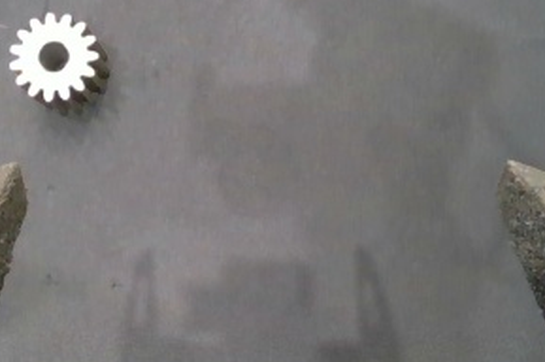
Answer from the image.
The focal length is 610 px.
Query: Grasp planning: width of the gear at (59,66) in centimetres? Round it. Say it as you would aloud.
Result: Four centimetres
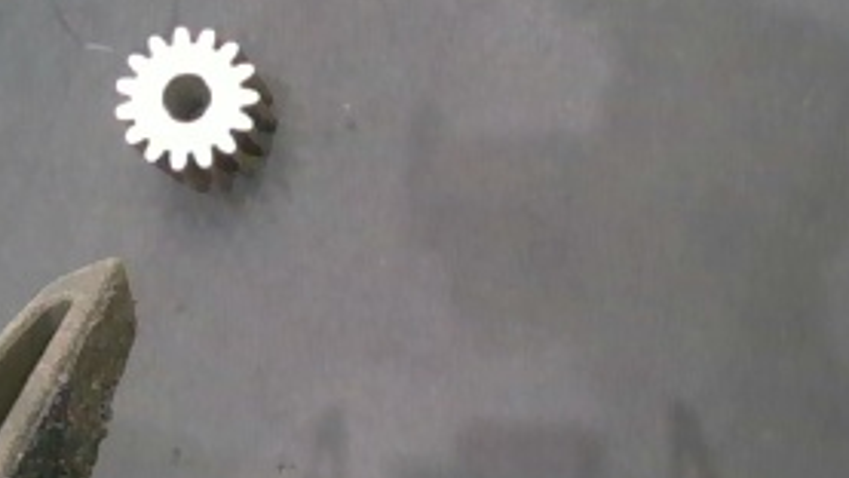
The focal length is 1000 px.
Query: Grasp planning: width of the smaller gear at (197,108) in centimetres? Round it. Say it as you would aloud.
Result: Four centimetres
